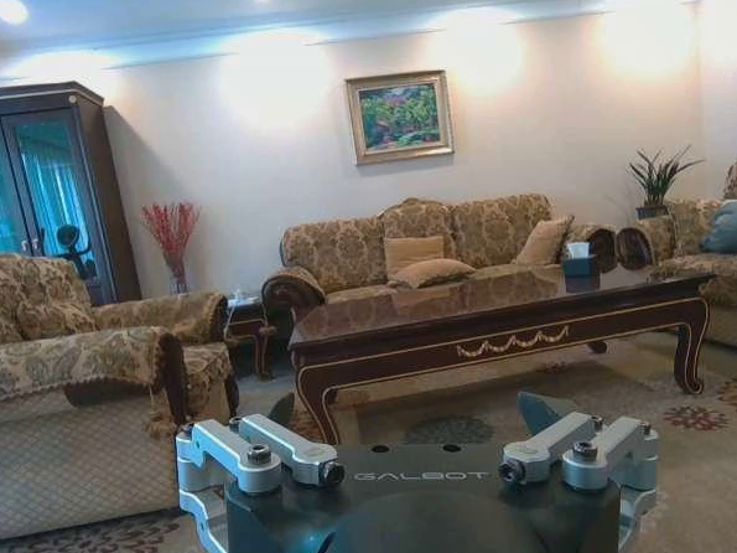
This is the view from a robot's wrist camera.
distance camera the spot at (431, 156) 394 centimeters.
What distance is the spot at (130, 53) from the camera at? 368 centimeters.
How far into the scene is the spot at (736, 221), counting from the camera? 241 centimeters.
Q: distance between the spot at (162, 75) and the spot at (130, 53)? 27 centimeters.
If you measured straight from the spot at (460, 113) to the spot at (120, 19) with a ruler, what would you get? 254 centimeters.
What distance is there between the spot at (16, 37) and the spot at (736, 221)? 466 centimeters.
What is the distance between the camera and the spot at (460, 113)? 393 centimeters.
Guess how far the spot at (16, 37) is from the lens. 349 centimeters.
